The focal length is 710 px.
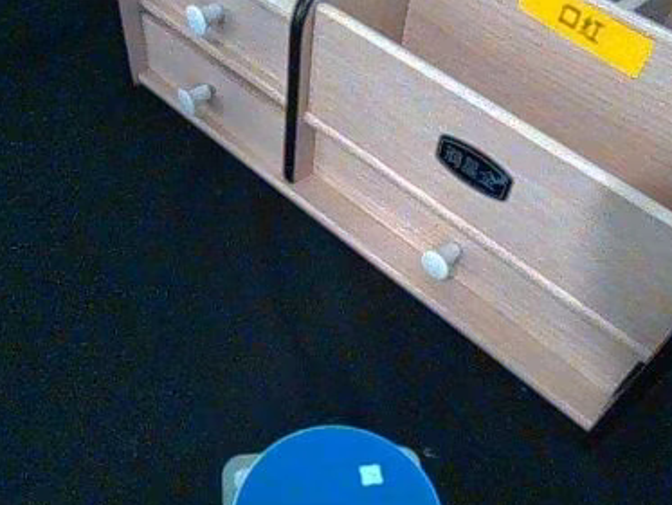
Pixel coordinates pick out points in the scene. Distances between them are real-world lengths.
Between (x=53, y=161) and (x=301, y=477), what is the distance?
229 mm

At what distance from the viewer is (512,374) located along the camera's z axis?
0.27 metres

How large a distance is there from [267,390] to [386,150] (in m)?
0.10

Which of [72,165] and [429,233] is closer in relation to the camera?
[429,233]

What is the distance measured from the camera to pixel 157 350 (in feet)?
0.87

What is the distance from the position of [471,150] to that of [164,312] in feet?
0.43

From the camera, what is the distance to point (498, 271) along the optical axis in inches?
10.42

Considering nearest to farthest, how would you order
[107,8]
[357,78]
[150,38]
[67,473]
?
[67,473] < [357,78] < [150,38] < [107,8]

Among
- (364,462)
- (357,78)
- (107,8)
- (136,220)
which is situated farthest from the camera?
(107,8)

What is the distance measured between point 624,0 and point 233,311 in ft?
0.59

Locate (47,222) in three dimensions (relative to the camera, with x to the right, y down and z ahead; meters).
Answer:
(-0.123, -0.013, 0.299)

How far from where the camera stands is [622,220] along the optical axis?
0.690 feet

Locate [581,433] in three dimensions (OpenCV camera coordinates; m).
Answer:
(0.089, 0.066, 0.257)

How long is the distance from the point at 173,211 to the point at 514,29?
0.15 meters

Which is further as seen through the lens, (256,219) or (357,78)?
(256,219)

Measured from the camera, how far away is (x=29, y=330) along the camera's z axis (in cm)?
26.5

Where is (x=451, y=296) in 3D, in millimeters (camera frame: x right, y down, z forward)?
(45, 18, 283)

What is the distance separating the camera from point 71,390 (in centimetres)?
25.0

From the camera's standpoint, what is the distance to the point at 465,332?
275 millimetres

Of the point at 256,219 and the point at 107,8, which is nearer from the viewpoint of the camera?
the point at 256,219

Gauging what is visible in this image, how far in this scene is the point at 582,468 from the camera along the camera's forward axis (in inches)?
9.78

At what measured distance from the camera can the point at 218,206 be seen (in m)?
0.31

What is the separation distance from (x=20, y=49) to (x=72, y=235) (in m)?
0.14
